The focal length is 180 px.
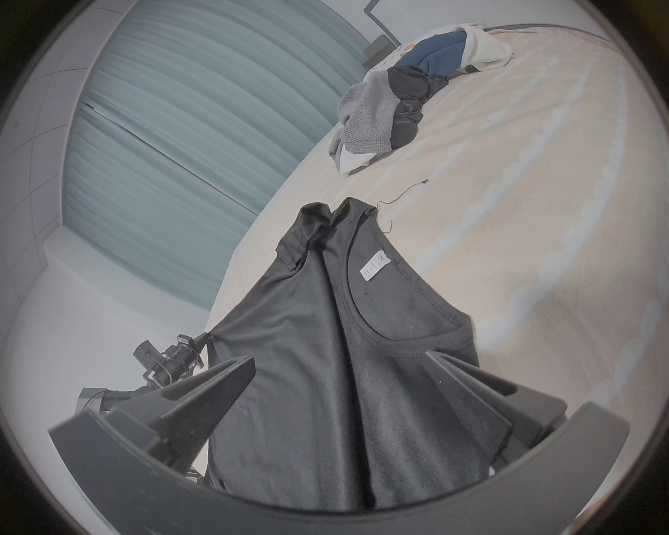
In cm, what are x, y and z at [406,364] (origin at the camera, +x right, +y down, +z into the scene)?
(5.0, 6.7, 11.0)

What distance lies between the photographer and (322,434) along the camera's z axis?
117mm

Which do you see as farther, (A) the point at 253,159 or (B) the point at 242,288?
(A) the point at 253,159

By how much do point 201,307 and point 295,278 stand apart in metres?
2.583

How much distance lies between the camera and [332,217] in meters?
0.253

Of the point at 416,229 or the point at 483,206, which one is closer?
the point at 483,206

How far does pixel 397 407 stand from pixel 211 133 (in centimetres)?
174.4

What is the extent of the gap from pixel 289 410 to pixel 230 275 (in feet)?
3.065

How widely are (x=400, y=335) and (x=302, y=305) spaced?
14.2cm

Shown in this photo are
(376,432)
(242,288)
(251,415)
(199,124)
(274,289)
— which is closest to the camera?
(376,432)

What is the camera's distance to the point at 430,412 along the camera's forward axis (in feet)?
0.270

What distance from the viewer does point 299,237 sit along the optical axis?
255mm

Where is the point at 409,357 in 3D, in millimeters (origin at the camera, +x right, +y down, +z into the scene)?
(53, 61, 111)

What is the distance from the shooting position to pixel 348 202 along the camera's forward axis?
0.830ft

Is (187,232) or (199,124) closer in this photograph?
(199,124)

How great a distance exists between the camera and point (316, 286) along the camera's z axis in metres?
0.225

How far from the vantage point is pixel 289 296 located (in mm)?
270

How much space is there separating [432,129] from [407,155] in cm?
6.7

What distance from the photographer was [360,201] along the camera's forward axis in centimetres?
23.8

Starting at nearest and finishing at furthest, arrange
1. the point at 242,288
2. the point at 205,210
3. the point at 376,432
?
the point at 376,432 < the point at 242,288 < the point at 205,210

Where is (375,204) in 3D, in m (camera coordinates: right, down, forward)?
(0.055, -0.082, 0.225)

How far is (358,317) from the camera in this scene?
16.0 centimetres

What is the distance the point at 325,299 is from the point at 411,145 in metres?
0.260
